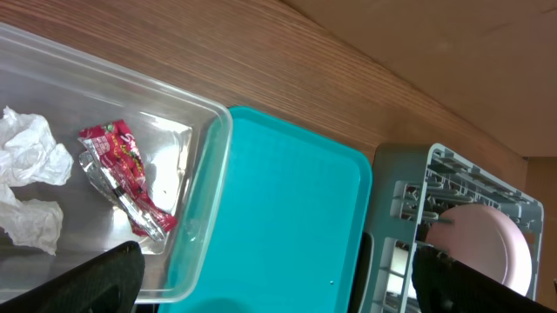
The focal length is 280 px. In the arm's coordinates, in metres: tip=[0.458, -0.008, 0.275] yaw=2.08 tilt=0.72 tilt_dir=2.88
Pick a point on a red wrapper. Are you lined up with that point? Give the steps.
Red wrapper: pixel (109, 139)
Spot straight below the gripper: (154, 191)
Offset right in the image ≈ -0.049 m
Offset up in the image ≈ 0.056 m
Image right, in the arm's axes = (cos(yaw), sin(yaw)) = (cos(2.08), sin(2.08)) = (-0.487, 0.873)
Image up, in the arm's axes = (-sin(yaw), cos(yaw)) = (-0.873, -0.487)
Move = offset right × image right + offset up × image up = -0.049 × (-0.487, 0.873) + 0.056 × (-0.873, -0.487) = (-0.025, -0.070) m
New position = tip + move = (0.458, -0.008) + (-0.025, -0.070) = (0.433, -0.078) m
Length of the move = √((-0.025)² + (-0.070)²) = 0.074 m
Lined up (within 0.02 m)? 0.074 ≥ 0.02, so no
